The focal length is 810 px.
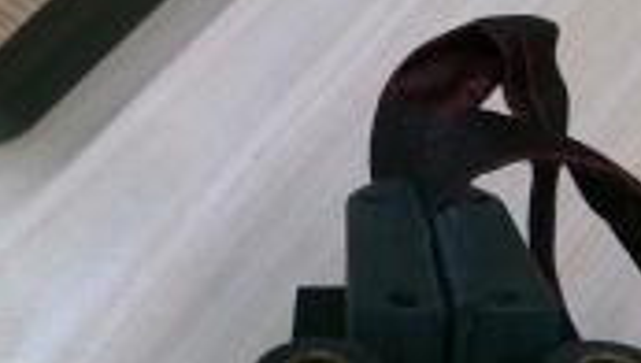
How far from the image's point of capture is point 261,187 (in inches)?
7.87

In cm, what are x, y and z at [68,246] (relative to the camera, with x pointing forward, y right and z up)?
(19.7, -6.0, -1.6)

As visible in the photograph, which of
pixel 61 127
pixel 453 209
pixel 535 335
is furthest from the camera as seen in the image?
pixel 61 127

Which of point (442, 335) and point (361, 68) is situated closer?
point (442, 335)

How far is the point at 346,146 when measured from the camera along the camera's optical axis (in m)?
0.203

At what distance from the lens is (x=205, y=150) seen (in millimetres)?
204

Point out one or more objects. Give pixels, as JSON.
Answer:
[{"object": "strap", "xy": [505, 120]}]

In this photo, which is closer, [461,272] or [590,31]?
[461,272]

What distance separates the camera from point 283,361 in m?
0.079

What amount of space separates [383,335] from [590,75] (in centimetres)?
14.3

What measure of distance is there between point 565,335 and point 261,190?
0.398 ft

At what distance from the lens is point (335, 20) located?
0.215m

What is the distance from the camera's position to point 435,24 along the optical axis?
0.698 feet

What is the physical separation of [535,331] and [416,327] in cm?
1.3

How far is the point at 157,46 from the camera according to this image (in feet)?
0.703

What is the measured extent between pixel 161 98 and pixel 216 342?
0.065 m

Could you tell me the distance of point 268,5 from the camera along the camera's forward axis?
217mm

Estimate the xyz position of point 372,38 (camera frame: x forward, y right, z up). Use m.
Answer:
(0.212, 0.014, 0.037)
